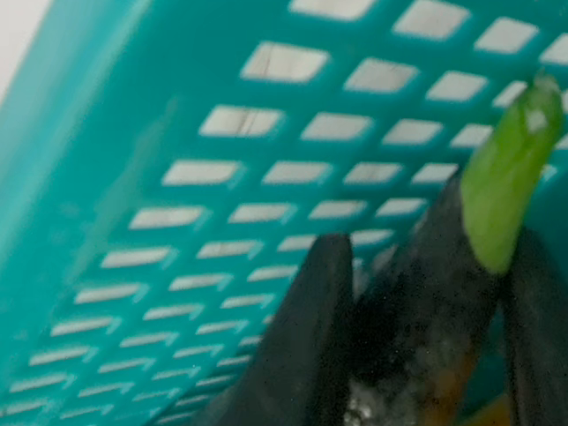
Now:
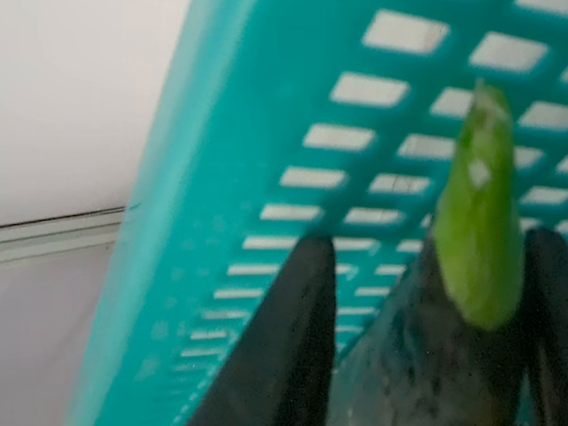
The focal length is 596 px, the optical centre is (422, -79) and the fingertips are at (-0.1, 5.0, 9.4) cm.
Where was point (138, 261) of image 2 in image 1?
out of view
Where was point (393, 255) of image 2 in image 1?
[244, 286]
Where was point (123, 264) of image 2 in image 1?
out of view
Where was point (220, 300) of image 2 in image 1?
[38, 365]
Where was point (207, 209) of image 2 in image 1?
[32, 265]
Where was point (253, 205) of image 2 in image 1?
[93, 253]
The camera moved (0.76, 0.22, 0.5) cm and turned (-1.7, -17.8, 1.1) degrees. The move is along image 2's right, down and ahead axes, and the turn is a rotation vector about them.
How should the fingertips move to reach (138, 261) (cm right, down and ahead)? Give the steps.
In image 1: out of view, so can't triangulate
Estimated depth: about 9.6 cm
Right of the camera: about -4.6 cm
Down from the camera: about 5.1 cm
Offset = (right, down, depth) - fingertips = (-4.6, 5.1, 9.6) - (-0.1, 5.0, 9.4) = (-4.5, 0.1, 0.2) cm
Is that point where the fingertips would close? maybe
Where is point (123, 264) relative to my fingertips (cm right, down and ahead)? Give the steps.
In image 1: out of view, so can't triangulate
Estimated depth: about 10.5 cm
Right of the camera: about -5.3 cm
Down from the camera: about 5.7 cm
Offset = (right, down, depth) - fingertips = (-5.3, 5.7, 10.5) - (-0.1, 5.0, 9.4) = (-5.2, 0.7, 1.1) cm
Is that point where the fingertips would close? no
